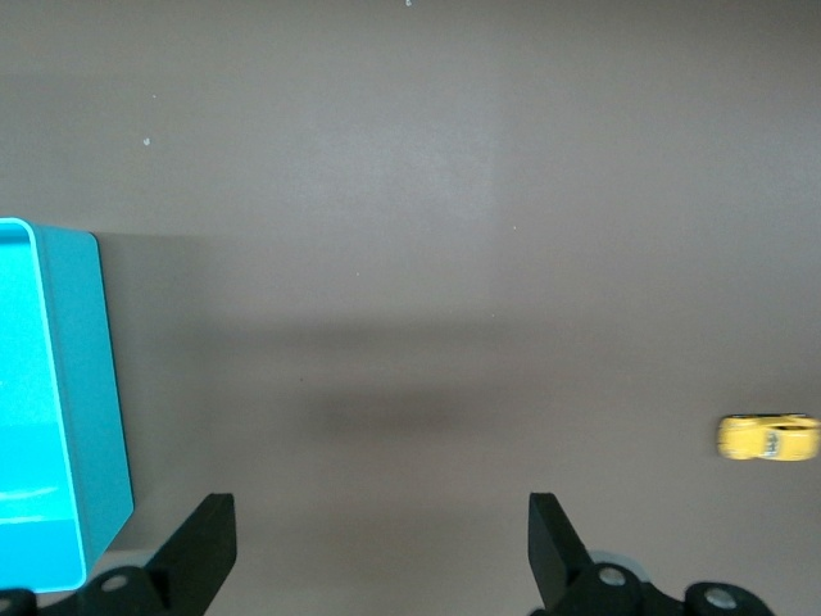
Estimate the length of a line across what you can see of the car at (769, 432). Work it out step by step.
Real size ≈ 4.7 cm
Opposite edges: (769, 415), (769, 458)
Size in pixels = 458 − 415 = 43 px
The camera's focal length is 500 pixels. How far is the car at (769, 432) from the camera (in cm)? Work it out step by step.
Depth = focal length × real size ÷ size in pixels = 500 × 4.7 ÷ 43 = 54.7 cm
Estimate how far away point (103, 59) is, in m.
0.446
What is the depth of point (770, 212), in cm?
50.2
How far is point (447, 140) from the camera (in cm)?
47.4
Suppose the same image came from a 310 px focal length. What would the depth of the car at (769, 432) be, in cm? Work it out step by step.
Depth = focal length × real size ÷ size in pixels = 310 × 4.7 ÷ 43 = 33.9 cm
